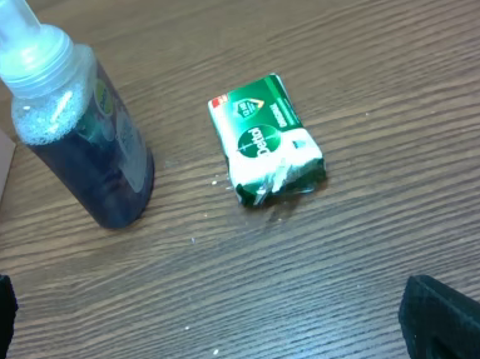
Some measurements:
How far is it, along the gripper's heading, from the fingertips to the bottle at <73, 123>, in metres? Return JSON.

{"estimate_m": 0.126}

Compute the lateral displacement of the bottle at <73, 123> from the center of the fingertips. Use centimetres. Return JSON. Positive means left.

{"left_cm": 6.8}

